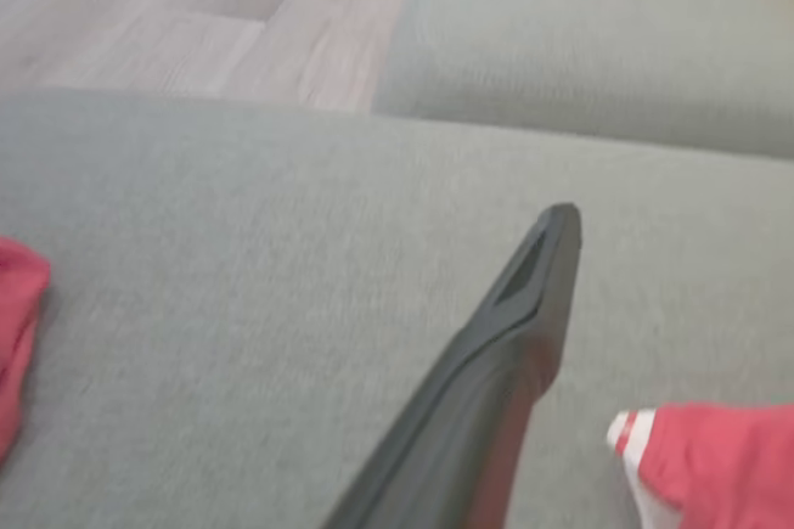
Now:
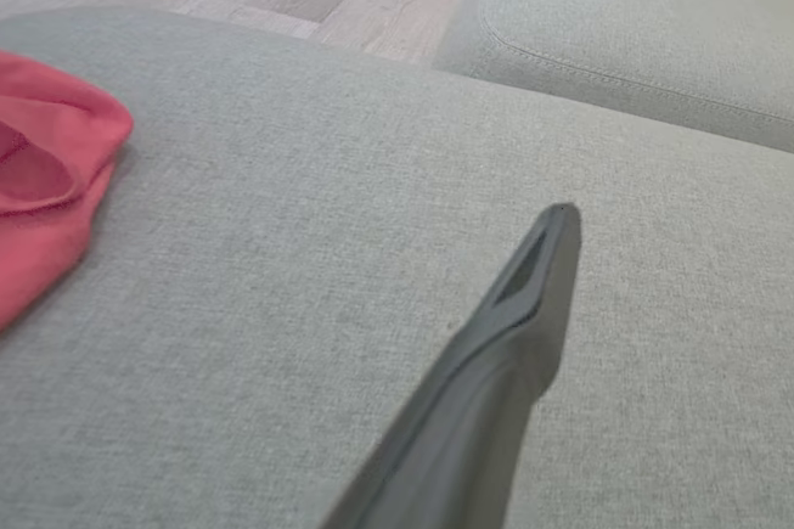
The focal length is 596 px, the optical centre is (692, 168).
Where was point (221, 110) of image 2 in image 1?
[142, 223]
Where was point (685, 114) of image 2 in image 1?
[642, 118]
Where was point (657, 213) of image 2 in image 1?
[604, 275]
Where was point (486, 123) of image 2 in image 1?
[424, 189]
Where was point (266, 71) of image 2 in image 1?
[188, 161]
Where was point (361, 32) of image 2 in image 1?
[311, 27]
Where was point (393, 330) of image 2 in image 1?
[335, 469]
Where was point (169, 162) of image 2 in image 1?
[92, 302]
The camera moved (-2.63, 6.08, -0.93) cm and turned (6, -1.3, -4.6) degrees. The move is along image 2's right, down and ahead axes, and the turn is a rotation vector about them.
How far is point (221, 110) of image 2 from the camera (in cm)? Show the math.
Match in image 1: (142, 223)
Lens distortion: too large to triangulate
Depth ≈ 27.5 cm
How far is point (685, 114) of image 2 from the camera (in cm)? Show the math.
Match in image 1: (642, 118)
Lens distortion: small
Corrected for the turn = (642, 118) rotated by (-6, 1.3, 4.6) degrees = (657, 177)
Disparity in y = 177 − 114 = 63 px
Pixels from centre = 177 − 168 = 9 px
Depth = (focal length × move down − pixels from centre × move ahead) / disparity = (596 × 6.08 − 9 × (-0.93)) / 63 = (3623.68 − (-8.37)) / 63 = 3632.05 / 63 = 57.7 cm
